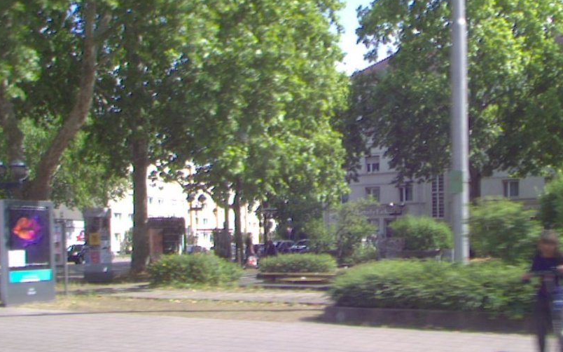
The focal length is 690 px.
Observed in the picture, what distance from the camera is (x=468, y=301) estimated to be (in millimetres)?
10798

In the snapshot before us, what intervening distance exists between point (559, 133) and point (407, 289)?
111ft

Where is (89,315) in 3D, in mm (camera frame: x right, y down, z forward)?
(-3887, 2732, 13997)

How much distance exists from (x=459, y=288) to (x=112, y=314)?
23.1 feet

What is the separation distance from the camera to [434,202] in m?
66.8

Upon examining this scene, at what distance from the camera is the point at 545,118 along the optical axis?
40932 mm

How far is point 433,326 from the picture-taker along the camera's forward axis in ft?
36.1

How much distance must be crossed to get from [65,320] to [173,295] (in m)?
5.13

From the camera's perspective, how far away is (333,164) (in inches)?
1233

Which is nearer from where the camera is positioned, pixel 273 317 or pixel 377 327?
pixel 377 327

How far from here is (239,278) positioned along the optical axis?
70.0 ft

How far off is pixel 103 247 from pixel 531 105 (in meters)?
26.3

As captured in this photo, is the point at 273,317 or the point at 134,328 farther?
the point at 273,317

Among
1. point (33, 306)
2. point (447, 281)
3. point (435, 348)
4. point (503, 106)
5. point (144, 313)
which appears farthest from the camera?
point (503, 106)

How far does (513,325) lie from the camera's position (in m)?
10.3

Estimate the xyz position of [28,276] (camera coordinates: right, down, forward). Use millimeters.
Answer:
(-5967, 2309, 16460)

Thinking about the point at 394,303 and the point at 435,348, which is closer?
the point at 435,348

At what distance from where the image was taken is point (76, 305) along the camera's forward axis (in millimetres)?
15702

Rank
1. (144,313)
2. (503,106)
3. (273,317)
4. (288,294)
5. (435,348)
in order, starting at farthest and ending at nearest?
1. (503,106)
2. (288,294)
3. (144,313)
4. (273,317)
5. (435,348)

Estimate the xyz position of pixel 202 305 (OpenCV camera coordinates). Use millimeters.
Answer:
(-1841, 2922, 16068)

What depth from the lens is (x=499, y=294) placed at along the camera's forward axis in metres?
10.5

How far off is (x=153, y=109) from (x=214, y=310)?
19517 millimetres

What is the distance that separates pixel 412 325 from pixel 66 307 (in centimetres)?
825
